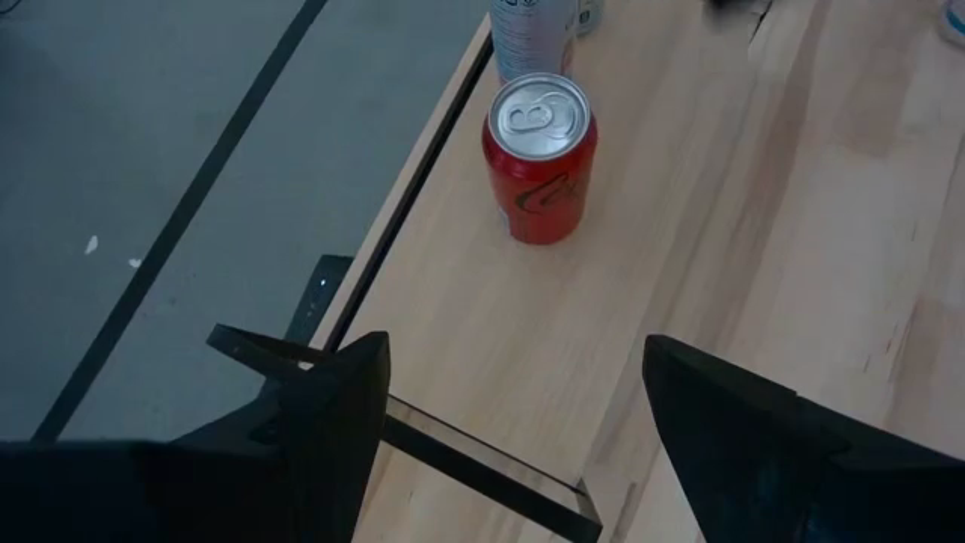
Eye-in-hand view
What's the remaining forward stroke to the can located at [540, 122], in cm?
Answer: 17.4 centimetres.
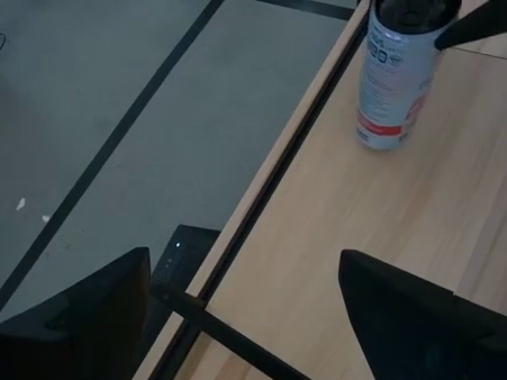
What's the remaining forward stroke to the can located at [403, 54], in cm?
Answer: 18.7 centimetres.
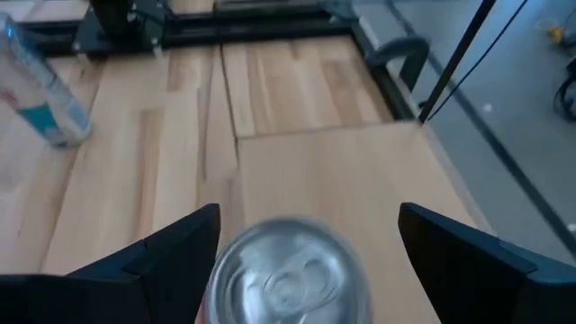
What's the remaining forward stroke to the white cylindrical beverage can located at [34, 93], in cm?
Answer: 19.0 centimetres.
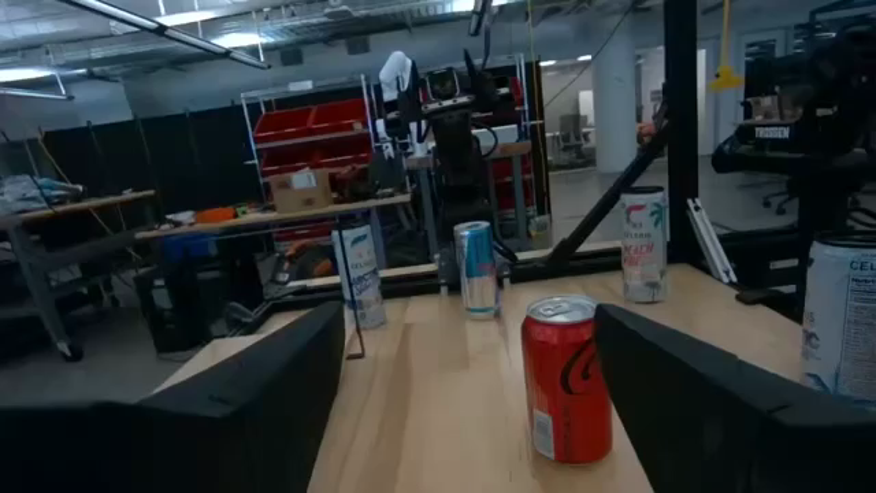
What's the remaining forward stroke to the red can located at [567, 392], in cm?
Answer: 16.8 centimetres.
